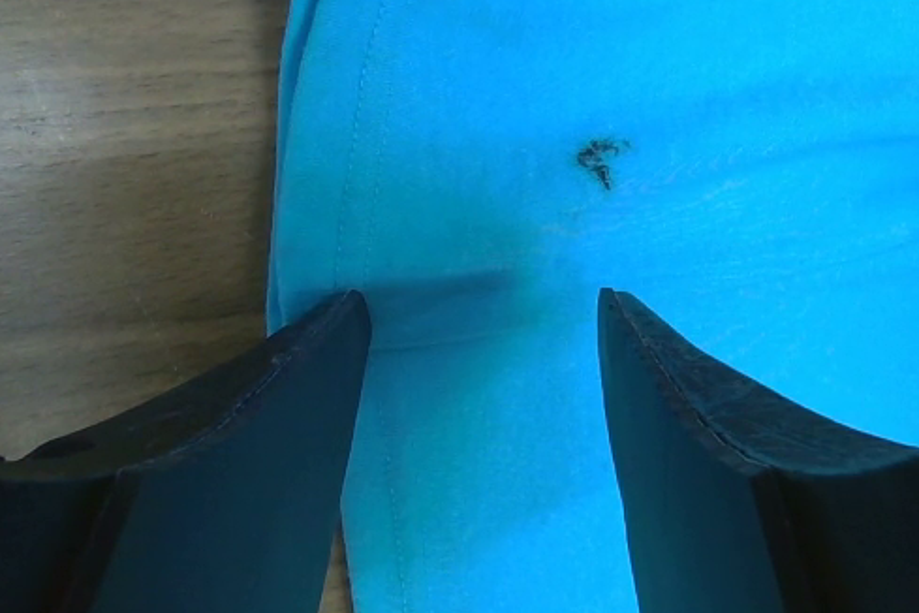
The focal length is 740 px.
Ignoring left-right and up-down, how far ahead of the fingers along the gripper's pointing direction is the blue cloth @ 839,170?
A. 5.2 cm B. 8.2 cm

A. 5.2 cm

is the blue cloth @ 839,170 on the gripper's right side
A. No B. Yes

B. Yes

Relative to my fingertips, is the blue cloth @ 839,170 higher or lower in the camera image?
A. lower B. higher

B. higher

